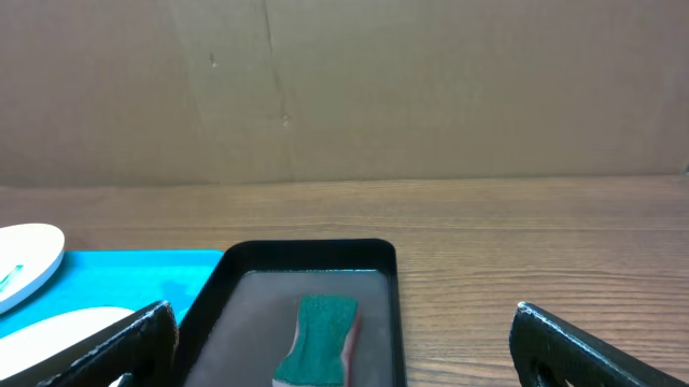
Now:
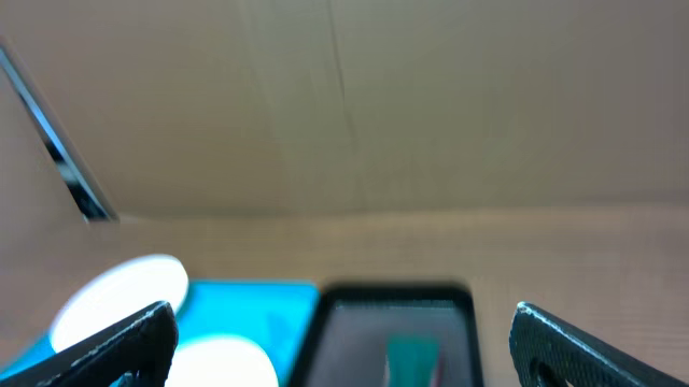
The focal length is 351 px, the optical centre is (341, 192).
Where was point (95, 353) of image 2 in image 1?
on the gripper
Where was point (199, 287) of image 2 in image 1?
[81, 256]
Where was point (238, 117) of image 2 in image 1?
[144, 64]
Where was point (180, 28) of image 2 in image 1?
out of view
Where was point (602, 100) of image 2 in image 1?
[526, 67]
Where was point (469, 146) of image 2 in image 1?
[400, 110]
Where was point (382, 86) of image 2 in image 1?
[311, 37]
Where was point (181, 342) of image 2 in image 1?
[42, 318]
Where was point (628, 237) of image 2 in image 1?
[545, 203]
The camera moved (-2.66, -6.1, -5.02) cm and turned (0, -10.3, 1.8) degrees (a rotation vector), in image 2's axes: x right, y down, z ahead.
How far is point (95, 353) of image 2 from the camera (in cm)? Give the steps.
Match in image 1: it moves with the camera, so can't triangulate
Estimated depth ≈ 6.6 cm
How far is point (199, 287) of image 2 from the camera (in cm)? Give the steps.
Match in image 1: (81, 256)
Lens distortion: small
With the camera's turn undone = (81, 256) rotated by (0, 10.3, -1.8) degrees = (170, 256)
Shift in y = 256 - 287 = -31 px
Pixels from centre = 256 - 192 = 64 px
Depth = (focal length · move down - pixels from centre · move ahead) / shift = (351 · (-6.1) - 64 · (-5.02)) / (-31) = (-2141.1 - (-321.28)) / (-31) = -1819.82 / (-31) = 58.7 cm
